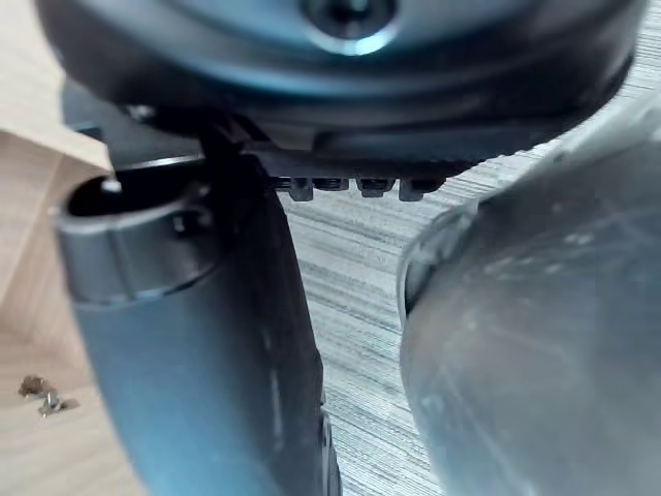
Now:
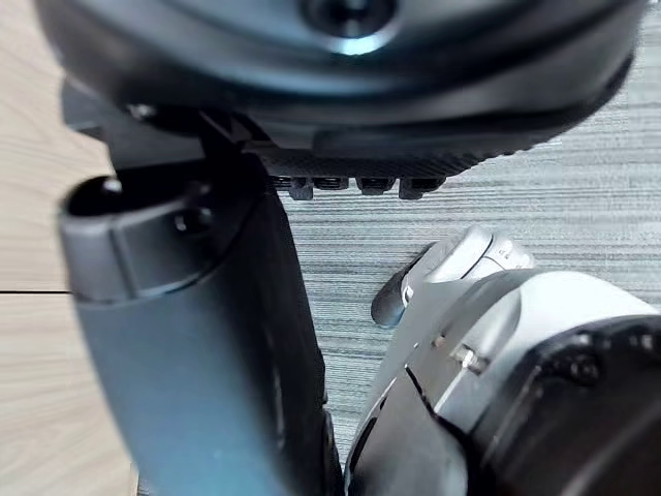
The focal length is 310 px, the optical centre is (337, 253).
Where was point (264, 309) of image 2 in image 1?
on the gripper
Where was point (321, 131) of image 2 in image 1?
on the gripper
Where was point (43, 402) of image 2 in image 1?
hidden
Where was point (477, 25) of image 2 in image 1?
on the gripper
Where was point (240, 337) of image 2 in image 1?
on the gripper
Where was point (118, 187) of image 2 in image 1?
on the gripper
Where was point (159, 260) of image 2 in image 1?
on the gripper
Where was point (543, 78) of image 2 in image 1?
on the gripper
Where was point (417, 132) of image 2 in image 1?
on the gripper
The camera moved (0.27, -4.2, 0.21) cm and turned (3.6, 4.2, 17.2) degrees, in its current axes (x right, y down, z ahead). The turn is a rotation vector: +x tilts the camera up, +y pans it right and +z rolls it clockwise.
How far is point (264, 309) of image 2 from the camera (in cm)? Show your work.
Match in image 1: it moves with the camera, so can't triangulate
Depth: about 5.1 cm
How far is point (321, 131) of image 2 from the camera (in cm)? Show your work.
Match in image 1: it moves with the camera, so can't triangulate
Depth: about 5.5 cm
